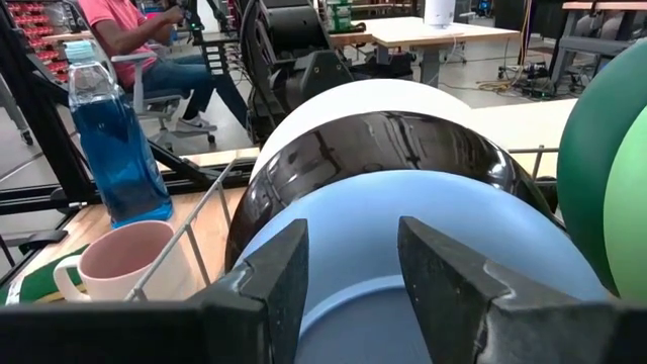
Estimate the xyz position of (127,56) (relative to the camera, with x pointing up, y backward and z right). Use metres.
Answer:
(0.842, -2.191, -1.318)

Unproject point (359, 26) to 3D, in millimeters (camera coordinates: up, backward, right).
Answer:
(1114, -2362, 253)

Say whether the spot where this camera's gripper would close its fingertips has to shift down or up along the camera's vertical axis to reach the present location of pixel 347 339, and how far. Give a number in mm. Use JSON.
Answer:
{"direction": "down", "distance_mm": 45}

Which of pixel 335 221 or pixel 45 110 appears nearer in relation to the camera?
pixel 335 221

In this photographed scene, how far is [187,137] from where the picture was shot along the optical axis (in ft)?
10.121

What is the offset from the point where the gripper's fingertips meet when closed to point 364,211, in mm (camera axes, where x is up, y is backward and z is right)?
(6, -30, 6)

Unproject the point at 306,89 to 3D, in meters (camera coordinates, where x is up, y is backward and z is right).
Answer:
(0.092, -0.330, -0.017)

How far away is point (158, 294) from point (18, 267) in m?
0.323

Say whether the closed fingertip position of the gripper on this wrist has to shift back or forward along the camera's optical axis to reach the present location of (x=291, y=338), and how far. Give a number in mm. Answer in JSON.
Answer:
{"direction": "back", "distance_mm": 26}

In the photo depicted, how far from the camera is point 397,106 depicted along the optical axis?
0.202 m

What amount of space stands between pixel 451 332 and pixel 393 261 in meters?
0.058

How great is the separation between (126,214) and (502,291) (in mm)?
604

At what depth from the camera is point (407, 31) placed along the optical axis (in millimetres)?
2200

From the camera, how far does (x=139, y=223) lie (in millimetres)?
384

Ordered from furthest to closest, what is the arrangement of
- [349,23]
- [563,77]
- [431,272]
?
[563,77] → [349,23] → [431,272]

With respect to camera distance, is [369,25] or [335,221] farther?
[369,25]

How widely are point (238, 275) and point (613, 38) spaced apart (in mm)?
4460

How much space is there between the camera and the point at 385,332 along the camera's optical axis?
0.132 meters

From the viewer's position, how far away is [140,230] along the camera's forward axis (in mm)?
384

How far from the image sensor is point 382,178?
0.147 meters

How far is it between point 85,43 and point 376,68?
245.6 cm

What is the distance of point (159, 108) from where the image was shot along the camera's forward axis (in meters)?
2.649

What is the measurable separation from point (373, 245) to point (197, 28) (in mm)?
2676

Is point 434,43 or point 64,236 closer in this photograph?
point 64,236

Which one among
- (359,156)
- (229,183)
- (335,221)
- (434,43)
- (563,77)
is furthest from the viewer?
(563,77)

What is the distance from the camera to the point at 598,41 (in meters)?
3.137

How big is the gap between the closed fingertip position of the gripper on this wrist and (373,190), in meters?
0.039
